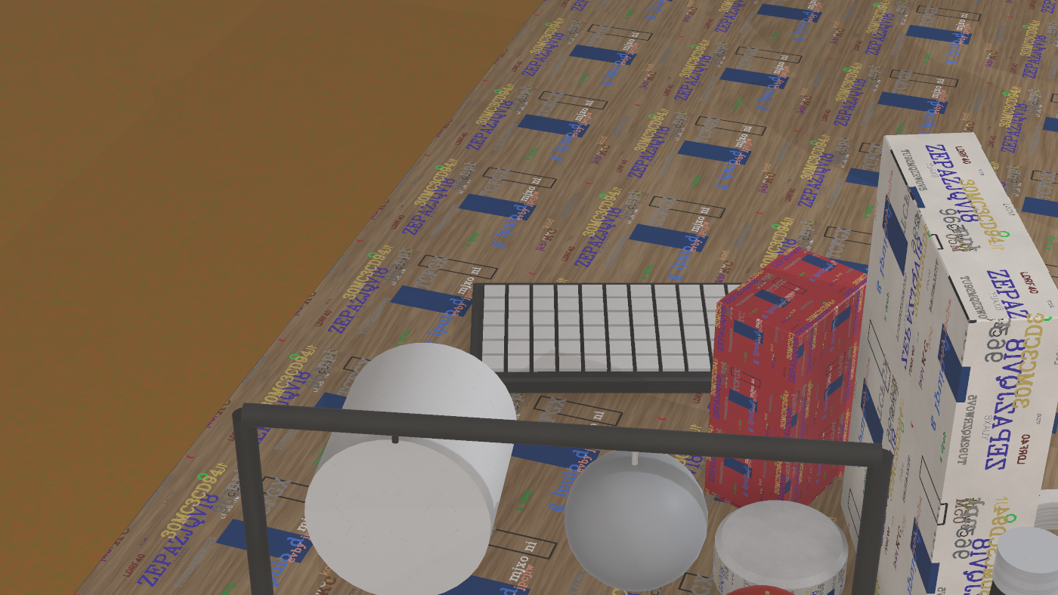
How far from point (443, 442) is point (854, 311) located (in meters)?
0.444

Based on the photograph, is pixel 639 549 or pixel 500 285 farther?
pixel 500 285

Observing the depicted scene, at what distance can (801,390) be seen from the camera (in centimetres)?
123.1

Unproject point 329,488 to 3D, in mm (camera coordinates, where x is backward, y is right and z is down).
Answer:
(-898, -93, 89)

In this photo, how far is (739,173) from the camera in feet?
5.517

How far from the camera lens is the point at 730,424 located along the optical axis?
4.181 ft

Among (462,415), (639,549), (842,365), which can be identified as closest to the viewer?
(639,549)

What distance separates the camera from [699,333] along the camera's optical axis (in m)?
1.449

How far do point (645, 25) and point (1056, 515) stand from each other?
803 mm

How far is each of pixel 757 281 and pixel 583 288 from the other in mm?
270

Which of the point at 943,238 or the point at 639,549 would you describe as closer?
the point at 639,549

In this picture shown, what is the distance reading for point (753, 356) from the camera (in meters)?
1.233

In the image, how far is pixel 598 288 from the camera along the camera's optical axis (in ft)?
4.923

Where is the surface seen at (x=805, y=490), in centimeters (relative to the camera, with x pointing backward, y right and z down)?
(-129.5, 18.6, 13.0)

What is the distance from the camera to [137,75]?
10.606ft

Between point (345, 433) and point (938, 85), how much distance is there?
1061 mm

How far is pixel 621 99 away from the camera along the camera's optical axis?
1.795 m

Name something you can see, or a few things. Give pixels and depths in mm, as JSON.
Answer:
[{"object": "box", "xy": [784, 372], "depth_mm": 1221}, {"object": "can", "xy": [780, 550], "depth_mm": 1219}]
